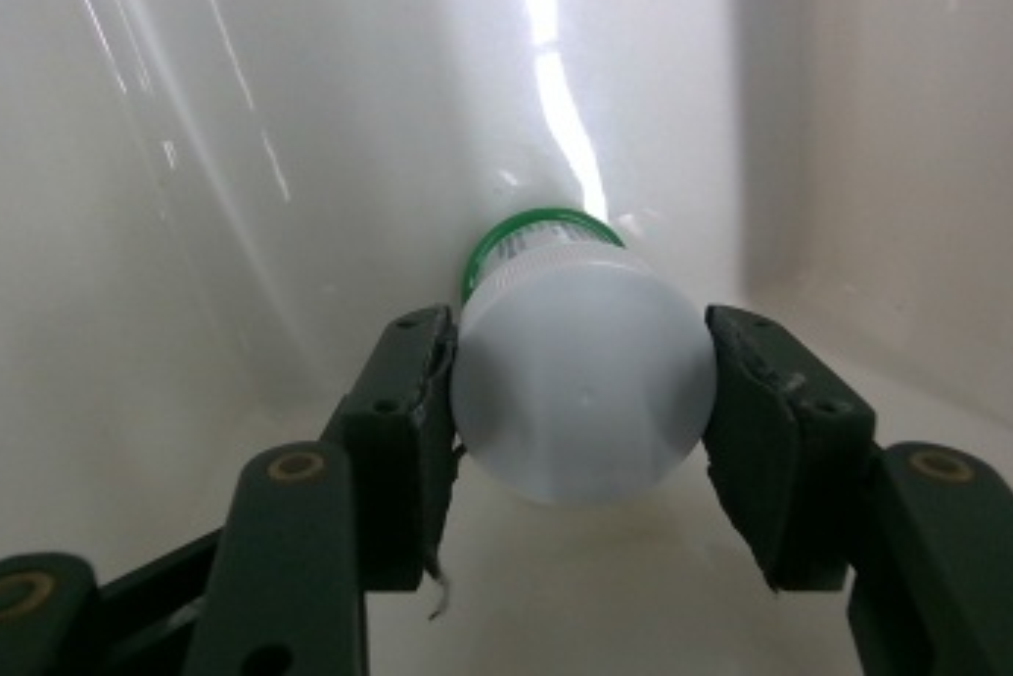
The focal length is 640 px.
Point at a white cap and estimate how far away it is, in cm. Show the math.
Position in the image: (574, 412)
Edges: (456, 355), (714, 355)
Apparent size = 714 - 456 = 258 px
Actual size ≈ 3.6 cm
Distance from the camera = focal length × actual size / apparent size = 640 × 3.6 / 258 = 8.9 cm
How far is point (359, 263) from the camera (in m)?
0.15
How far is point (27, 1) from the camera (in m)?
0.12
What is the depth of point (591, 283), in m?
0.09
